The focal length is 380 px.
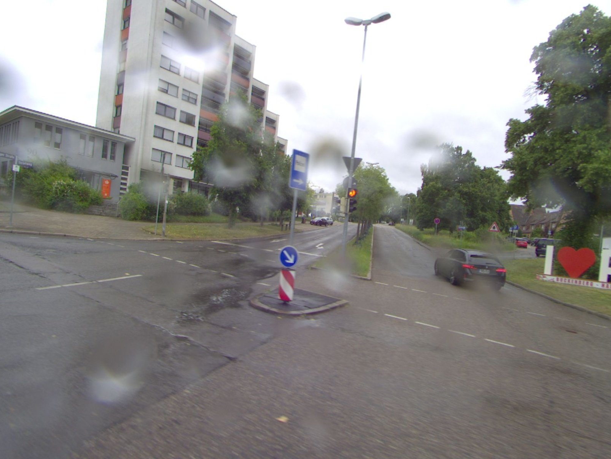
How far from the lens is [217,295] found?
822 cm

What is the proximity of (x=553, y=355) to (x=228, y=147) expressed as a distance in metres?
27.3

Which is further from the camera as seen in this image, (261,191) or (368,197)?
(261,191)

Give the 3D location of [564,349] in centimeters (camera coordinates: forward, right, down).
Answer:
(738, 506, 225)

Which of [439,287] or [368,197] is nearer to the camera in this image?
[439,287]

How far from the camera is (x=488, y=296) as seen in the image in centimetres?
1380

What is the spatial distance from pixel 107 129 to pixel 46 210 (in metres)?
24.0

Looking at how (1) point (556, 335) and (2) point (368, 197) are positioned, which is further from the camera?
(2) point (368, 197)

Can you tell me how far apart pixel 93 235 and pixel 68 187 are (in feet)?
42.2

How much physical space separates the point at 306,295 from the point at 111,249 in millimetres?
8398

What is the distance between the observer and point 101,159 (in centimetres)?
4092

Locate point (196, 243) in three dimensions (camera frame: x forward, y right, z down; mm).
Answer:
(20366, -5930, 748)

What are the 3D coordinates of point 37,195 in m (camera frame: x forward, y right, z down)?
(29.83, -21.37, -2.61)

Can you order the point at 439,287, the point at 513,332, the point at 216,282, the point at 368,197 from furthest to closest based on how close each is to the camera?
the point at 368,197 → the point at 439,287 → the point at 216,282 → the point at 513,332

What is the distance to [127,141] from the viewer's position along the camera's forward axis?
1680 inches

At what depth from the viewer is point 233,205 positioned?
29.9 meters

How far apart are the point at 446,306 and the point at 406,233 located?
6691 centimetres

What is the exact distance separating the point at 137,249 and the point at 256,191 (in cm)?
1690

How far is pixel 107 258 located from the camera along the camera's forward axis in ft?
37.3

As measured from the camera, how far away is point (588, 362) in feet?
22.0

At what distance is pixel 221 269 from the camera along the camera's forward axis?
12737 mm

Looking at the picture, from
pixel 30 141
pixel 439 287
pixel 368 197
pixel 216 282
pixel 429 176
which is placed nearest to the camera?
pixel 216 282

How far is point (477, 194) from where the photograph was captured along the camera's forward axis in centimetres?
5589
